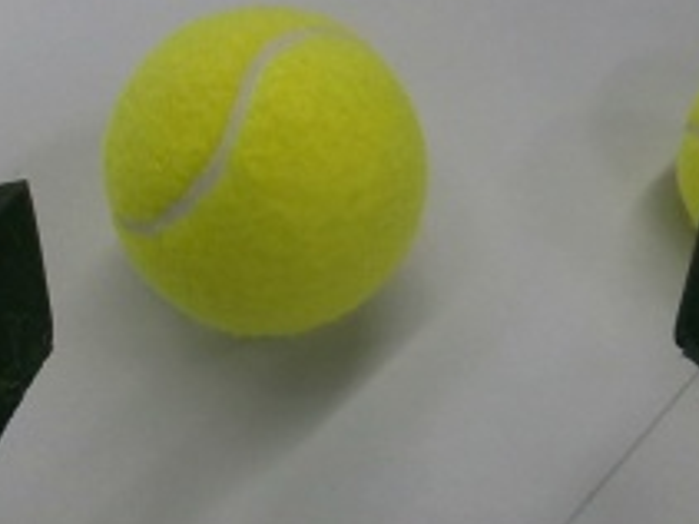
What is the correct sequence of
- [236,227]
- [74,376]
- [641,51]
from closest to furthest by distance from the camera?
[236,227]
[74,376]
[641,51]

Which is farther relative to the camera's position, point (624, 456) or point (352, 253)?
point (624, 456)

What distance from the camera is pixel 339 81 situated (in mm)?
125

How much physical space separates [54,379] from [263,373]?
0.05 m

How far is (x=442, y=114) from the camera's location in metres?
0.21

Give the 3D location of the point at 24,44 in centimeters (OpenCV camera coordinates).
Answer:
(-9.3, -6.2, 20.1)

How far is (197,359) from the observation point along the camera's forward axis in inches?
6.38

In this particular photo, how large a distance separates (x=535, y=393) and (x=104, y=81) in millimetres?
141

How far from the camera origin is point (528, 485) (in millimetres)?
159

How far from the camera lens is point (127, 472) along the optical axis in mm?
147

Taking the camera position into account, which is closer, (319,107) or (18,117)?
(319,107)

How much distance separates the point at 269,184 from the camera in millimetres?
119

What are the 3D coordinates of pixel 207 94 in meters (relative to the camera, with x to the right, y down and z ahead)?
(-0.024, -0.028, 0.120)

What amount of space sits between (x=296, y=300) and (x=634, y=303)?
0.10 metres

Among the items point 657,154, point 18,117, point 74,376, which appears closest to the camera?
point 74,376

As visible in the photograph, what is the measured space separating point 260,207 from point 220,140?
13 millimetres

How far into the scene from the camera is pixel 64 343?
0.16 meters

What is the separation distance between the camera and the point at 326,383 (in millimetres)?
164

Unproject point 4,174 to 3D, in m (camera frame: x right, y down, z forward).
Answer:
(-0.088, -0.022, 0.179)

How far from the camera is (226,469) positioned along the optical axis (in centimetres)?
15.1

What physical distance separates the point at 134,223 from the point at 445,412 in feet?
0.27

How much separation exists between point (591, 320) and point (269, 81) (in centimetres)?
10.7

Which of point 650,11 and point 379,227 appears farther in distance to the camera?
point 650,11
